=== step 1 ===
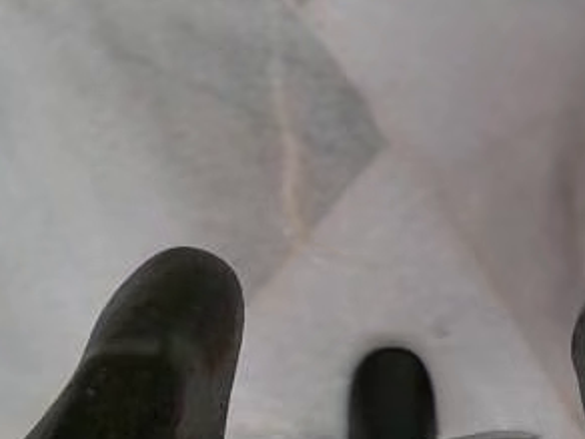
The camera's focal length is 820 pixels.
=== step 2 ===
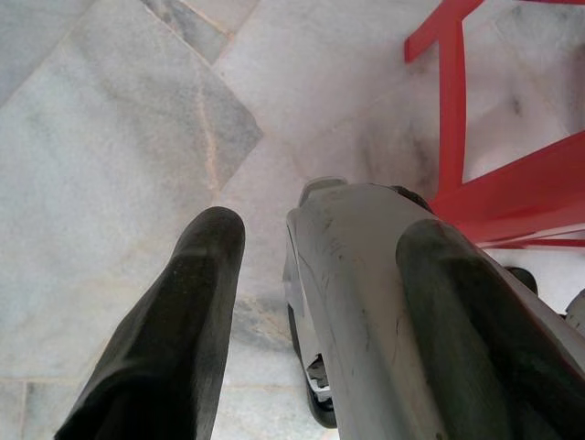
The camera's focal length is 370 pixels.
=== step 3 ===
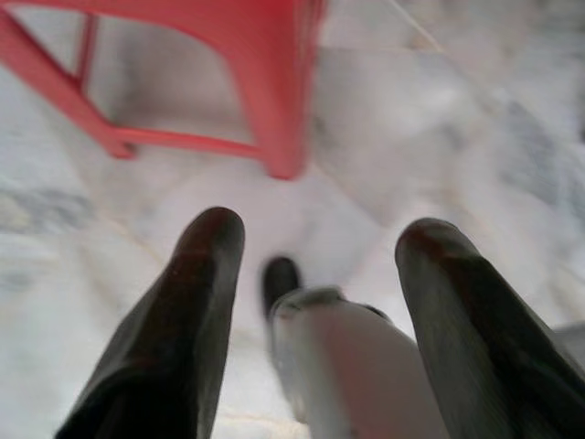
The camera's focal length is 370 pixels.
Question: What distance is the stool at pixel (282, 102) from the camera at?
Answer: about 13.2 inches

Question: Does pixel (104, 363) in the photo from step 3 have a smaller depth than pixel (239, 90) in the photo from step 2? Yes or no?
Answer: yes

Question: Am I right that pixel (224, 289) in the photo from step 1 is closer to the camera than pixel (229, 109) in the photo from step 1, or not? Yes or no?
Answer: yes

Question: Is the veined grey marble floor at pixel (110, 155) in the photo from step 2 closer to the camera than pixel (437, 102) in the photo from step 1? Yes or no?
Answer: yes

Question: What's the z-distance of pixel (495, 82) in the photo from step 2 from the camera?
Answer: about 22.8 inches

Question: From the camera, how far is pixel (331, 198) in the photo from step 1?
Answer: about 26.0 inches

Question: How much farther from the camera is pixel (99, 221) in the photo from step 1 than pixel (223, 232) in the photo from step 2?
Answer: 22.9 inches

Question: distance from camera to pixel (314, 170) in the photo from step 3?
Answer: about 25.3 inches

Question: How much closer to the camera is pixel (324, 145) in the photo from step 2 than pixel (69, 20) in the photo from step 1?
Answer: 4.9 inches

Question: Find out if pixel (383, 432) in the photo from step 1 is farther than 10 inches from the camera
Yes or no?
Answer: yes

